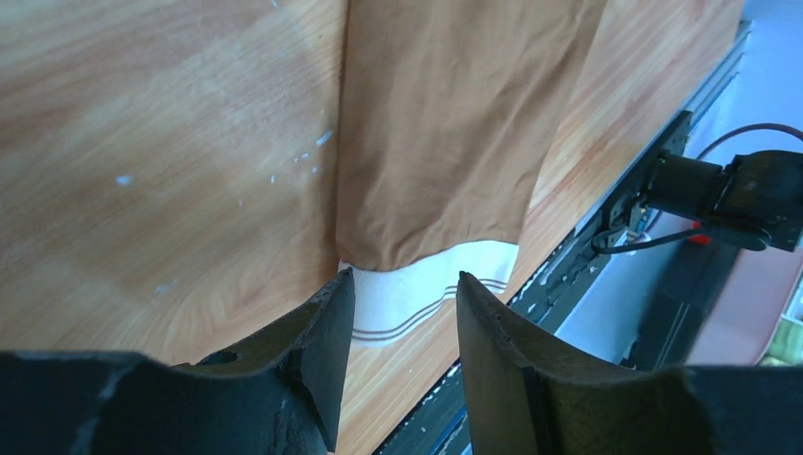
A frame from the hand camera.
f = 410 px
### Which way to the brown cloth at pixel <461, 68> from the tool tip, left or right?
right

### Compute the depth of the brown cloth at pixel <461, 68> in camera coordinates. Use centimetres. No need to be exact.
19

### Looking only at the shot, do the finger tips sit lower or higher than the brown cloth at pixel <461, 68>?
lower

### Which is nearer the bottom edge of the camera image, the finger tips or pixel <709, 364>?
pixel <709, 364>

